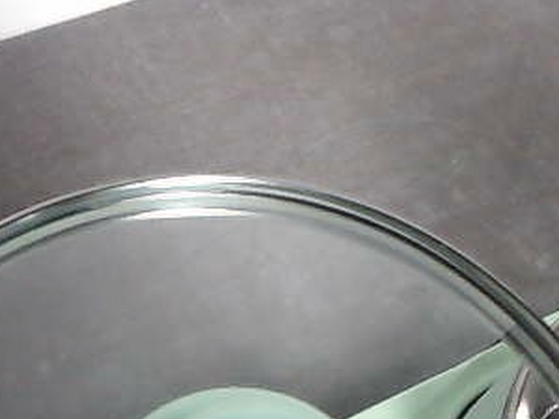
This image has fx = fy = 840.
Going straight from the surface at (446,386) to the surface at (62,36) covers 12.7 inches.
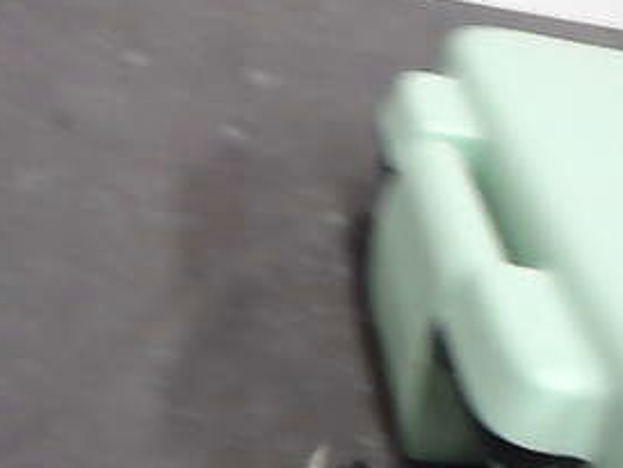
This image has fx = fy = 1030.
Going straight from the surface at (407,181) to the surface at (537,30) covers 16.7 inches.
